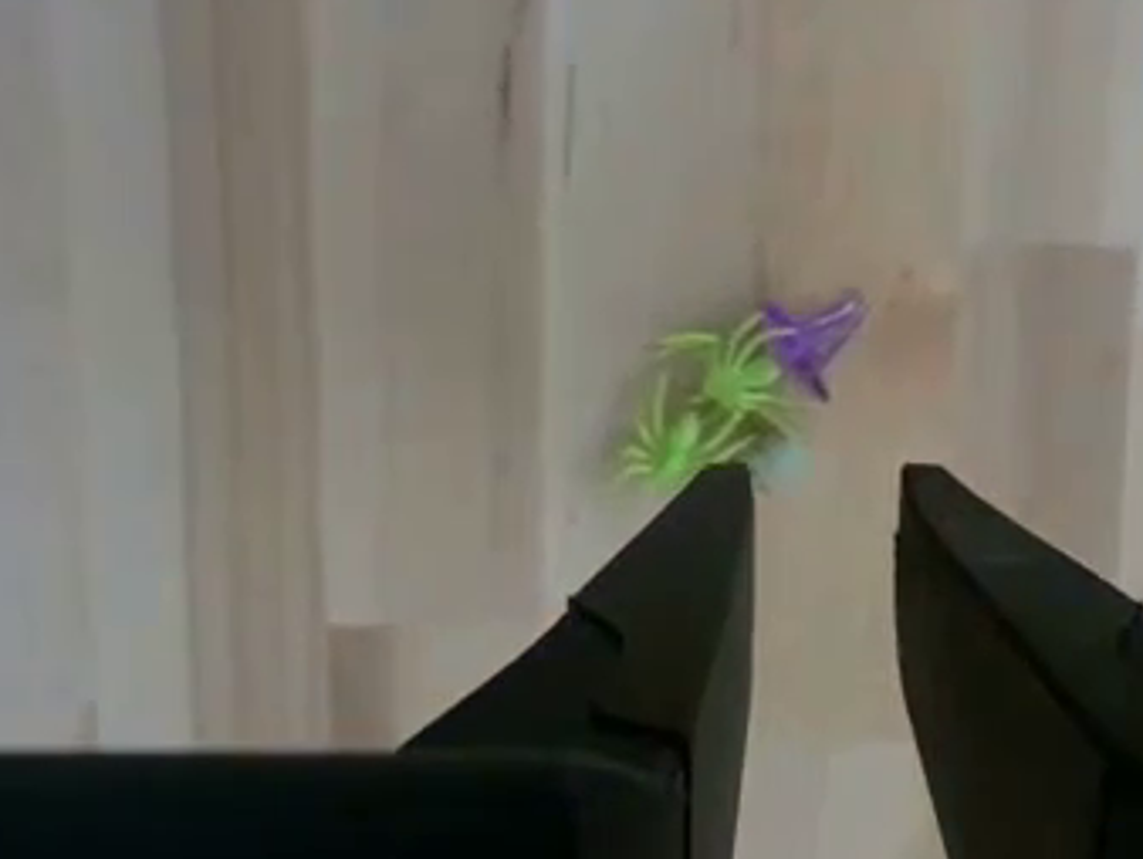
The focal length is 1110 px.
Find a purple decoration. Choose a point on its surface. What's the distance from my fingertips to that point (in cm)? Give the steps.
Where the fingertips would meet: pixel (846, 531), depth ~ 10.9 cm
Purple decoration: pixel (809, 336), depth ~ 23.5 cm
Forward = object depth - fingertip depth = 23.5 - 10.9 = 12.6 cm
Right of the fingertips ~ 0.4 cm
Down from the fingertips ~ -2.0 cm
Straight-line distance = sqrt(forward**2 + right**2 + down**2) = sqrt(12.6**2 + 0.4**2 + (-2.0)**2) = 12.8 cm
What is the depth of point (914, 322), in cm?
24.2
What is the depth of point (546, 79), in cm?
21.9
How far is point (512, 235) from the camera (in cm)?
22.2
